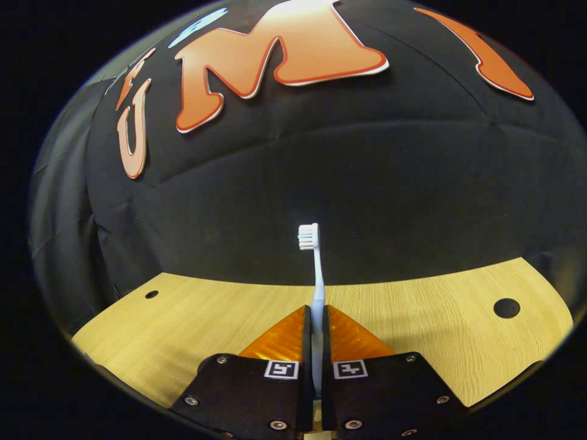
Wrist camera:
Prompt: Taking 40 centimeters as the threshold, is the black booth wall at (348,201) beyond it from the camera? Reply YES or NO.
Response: NO.

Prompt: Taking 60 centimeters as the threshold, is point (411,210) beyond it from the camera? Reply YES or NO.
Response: NO.

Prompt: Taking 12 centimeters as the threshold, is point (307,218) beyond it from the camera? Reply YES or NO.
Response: YES.

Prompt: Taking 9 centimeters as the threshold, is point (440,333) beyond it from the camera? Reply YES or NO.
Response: YES.

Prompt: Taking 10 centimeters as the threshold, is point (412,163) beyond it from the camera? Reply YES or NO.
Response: YES.

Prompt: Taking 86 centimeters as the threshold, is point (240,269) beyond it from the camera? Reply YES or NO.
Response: NO.

